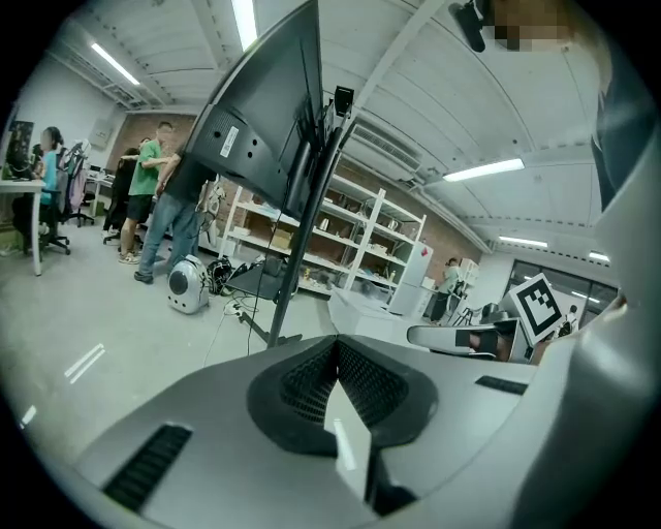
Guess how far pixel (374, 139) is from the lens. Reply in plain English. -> Pixel (374, 139) sits about 209 cm away.
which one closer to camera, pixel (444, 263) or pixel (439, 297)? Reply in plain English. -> It's pixel (439, 297).
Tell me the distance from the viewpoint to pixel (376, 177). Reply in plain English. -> 300 cm.
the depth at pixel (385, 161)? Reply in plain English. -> Estimated at 242 cm.
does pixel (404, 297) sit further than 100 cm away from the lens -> yes
